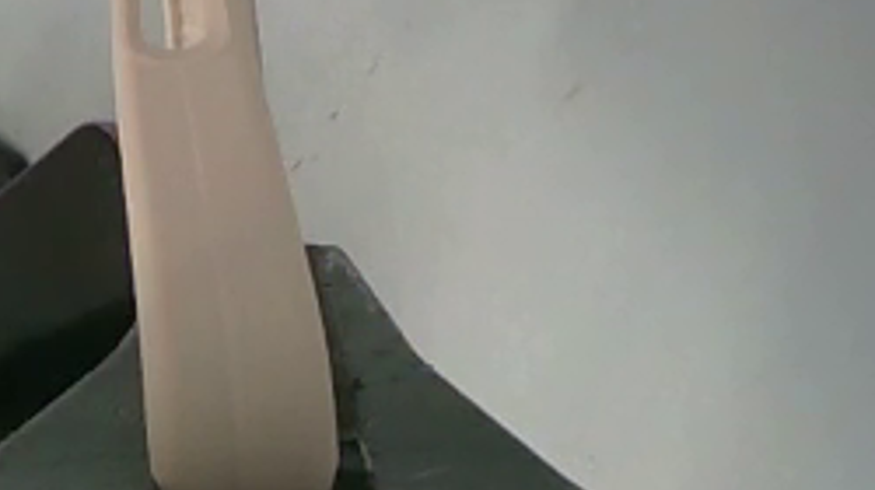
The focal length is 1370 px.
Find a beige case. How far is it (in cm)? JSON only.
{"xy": [243, 446], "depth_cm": 8.9}
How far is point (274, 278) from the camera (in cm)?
9.8
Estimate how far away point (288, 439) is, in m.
0.09
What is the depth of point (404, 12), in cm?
34.1
